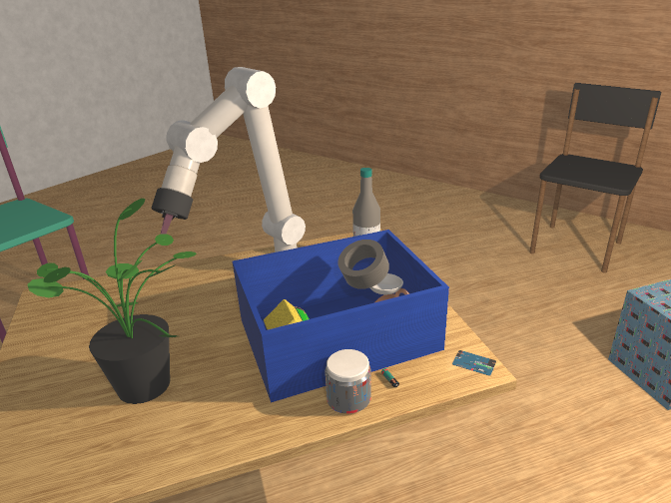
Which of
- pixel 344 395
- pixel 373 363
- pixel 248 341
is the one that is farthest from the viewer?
pixel 248 341

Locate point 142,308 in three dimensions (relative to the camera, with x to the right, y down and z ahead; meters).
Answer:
(-0.491, 0.147, 1.367)

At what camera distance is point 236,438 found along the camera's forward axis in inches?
38.46

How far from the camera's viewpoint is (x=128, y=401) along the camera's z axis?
1.069 meters

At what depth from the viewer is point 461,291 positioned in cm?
250.1

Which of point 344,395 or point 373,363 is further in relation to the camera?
point 373,363

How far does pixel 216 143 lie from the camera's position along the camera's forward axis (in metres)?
1.204

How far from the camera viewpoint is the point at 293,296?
130.9cm

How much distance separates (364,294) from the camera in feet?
4.496

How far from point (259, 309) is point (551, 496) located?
105.0 cm

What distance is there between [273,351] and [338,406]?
166 millimetres

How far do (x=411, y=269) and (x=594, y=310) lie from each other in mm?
1508

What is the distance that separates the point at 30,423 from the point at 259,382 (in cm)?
43.1

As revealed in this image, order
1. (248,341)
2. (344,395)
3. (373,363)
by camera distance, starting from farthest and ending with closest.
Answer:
(248,341), (373,363), (344,395)

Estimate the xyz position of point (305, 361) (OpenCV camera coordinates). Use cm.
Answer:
(-5.9, 21.9, 103.5)

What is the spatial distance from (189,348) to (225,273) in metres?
0.329

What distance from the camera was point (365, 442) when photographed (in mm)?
1737

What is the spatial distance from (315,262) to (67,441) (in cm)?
62.0

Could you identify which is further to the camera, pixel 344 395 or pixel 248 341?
pixel 248 341

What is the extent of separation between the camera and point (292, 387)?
3.457 feet

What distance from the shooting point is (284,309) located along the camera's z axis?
3.740ft

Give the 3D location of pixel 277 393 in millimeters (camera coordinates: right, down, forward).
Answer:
(-115, 284, 1047)
